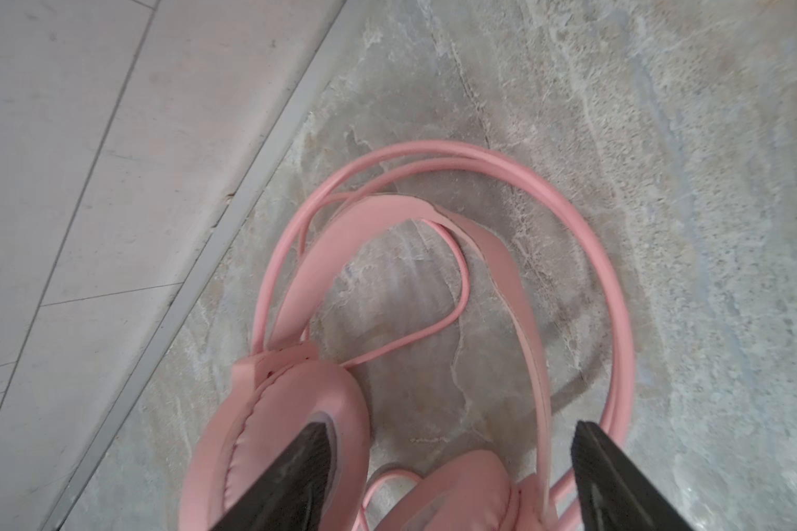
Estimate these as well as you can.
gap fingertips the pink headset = 11.2 cm.
